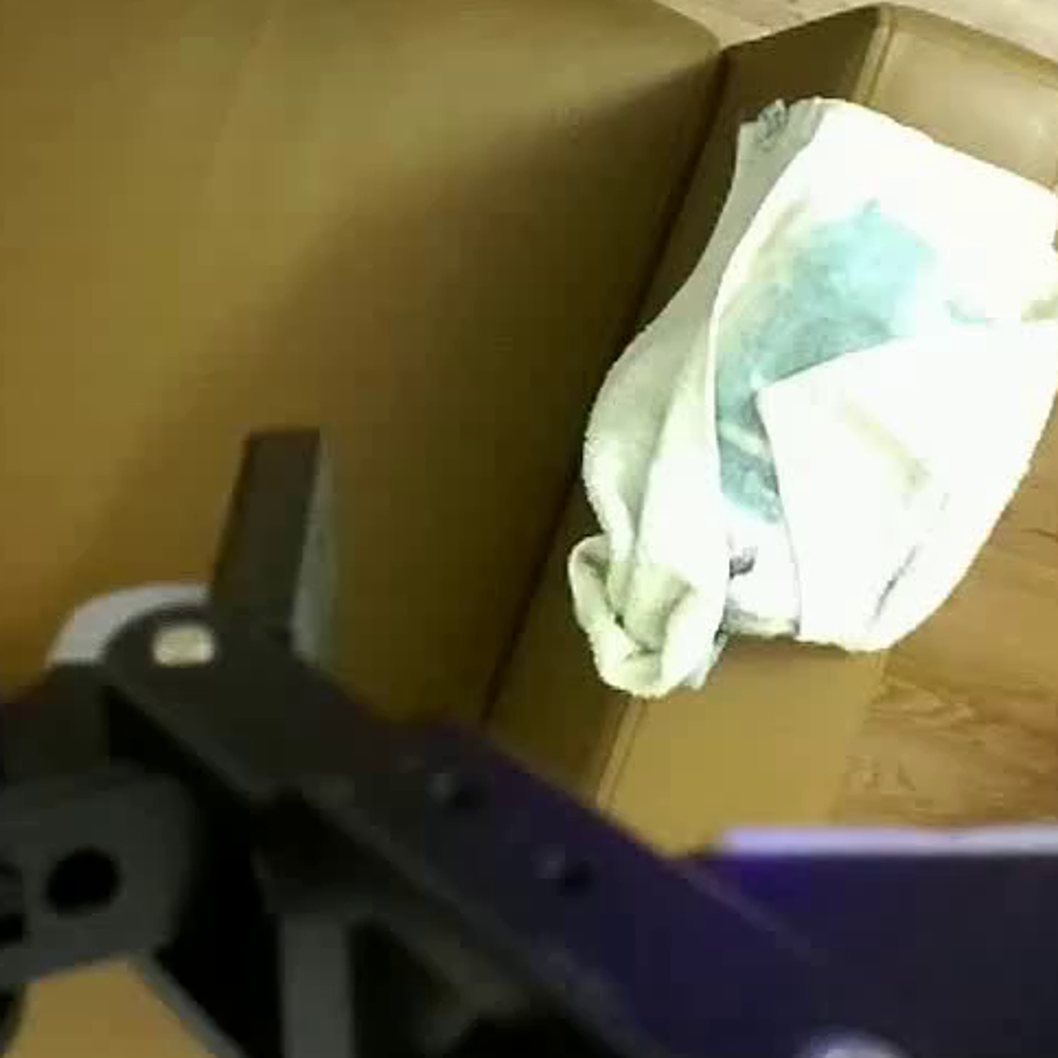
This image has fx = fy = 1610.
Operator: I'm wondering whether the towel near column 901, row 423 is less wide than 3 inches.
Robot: nope
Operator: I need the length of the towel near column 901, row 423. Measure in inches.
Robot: roughly 10.1 inches
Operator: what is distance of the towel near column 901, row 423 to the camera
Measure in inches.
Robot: roughly 25.5 inches
